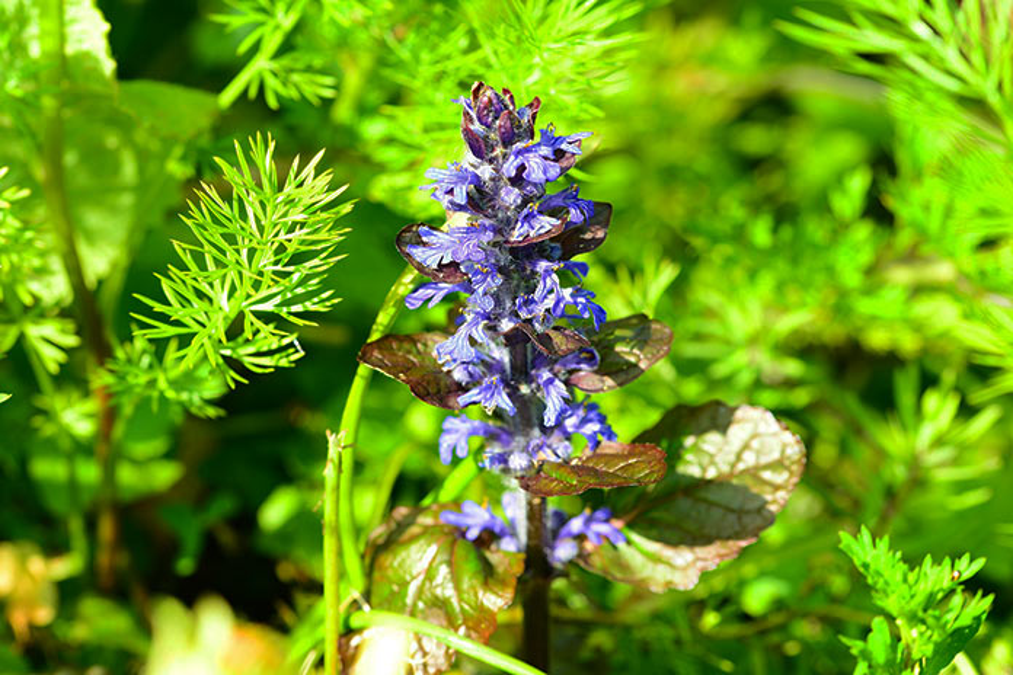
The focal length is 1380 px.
Next, the distance between the plant stalk at x=534, y=525 and the spot at pixel x=406, y=172. Measure in centimeters.

The real-world distance between the plant stalk at x=534, y=525 and the spot at pixel x=406, y=172 is approximately 8.9 cm.

Give me the direct distance from the spot at pixel x=702, y=425 to the fern-like foliage at x=240, y=281. Measure in centimeters.

The spot at pixel x=702, y=425 and the fern-like foliage at x=240, y=281 sit about 8.9 cm from each other.

From the camera, how far is the small green leaflet at x=700, y=495? Measure in centimeters.

The depth of the small green leaflet at x=700, y=495 is 25.1 cm.

how far away is the cluster of blue flowers at x=513, y=310 from the camera in this shot
Measure in centimeters.

The estimated depth of the cluster of blue flowers at x=513, y=310 from the camera is 22.6 cm.

whats closer to the camera the spot at pixel x=406, y=172 or the fern-like foliage at x=240, y=281

Of the spot at pixel x=406, y=172 and the fern-like foliage at x=240, y=281, the camera is closer to the fern-like foliage at x=240, y=281.

Measure the small green leaflet at x=700, y=495 to the cluster of blue flowers at x=513, y=310, straight line. Measure in centimeters.

The direct distance between the small green leaflet at x=700, y=495 and the cluster of blue flowers at x=513, y=310 works out to 5.4 cm.

what depth is the spot at pixel x=531, y=380 at
Measure in centimeters.

From the lens, the spot at pixel x=531, y=380 is about 23.3 cm away.

